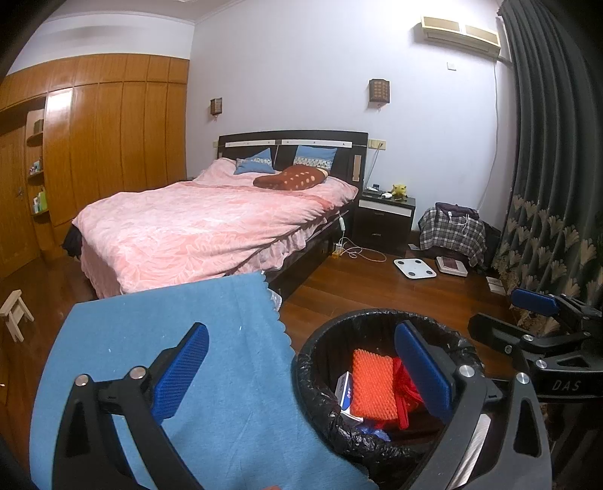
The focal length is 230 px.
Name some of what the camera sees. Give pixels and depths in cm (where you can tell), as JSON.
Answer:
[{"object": "curtain", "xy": [546, 188]}, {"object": "blue cloth", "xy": [229, 352], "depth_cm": 38.1}, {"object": "small wooden stool", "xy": [14, 313]}, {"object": "small blue-and-white box", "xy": [345, 392], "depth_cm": 36.3}, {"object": "pink cover", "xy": [211, 225], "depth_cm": 91.0}, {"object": "orange foam net", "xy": [372, 384]}]

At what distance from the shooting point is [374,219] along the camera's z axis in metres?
1.84

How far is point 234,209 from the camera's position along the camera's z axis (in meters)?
1.14

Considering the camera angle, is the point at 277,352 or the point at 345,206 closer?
the point at 277,352

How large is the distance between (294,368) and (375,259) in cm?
159.0

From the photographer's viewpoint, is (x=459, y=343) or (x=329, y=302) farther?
(x=329, y=302)

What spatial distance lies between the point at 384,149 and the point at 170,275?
203.5 cm

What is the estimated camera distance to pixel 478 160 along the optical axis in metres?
1.50

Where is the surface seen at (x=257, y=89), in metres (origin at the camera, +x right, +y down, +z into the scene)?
(-0.519, -1.988, 2.192)

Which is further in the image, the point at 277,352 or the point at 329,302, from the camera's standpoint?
the point at 329,302

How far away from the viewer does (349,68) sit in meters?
1.68

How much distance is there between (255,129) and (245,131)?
15.7 cm

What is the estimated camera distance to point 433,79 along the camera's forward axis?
4.569ft

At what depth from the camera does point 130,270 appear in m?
0.58

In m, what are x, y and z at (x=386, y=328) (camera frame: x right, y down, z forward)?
(0.186, 0.158, 0.467)

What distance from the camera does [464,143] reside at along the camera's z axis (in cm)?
151.5

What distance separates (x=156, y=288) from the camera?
58.4 cm

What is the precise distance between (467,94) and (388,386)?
7.834ft
